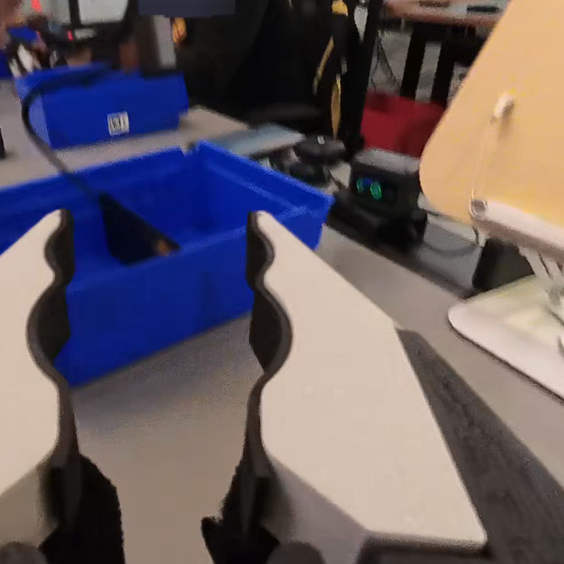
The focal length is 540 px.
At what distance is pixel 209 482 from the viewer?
0.363 meters

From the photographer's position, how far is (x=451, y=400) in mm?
87

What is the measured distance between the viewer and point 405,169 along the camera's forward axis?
648mm

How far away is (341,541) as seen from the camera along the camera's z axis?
67 millimetres

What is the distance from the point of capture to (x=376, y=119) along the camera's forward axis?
2.699m

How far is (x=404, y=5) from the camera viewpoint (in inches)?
109.50
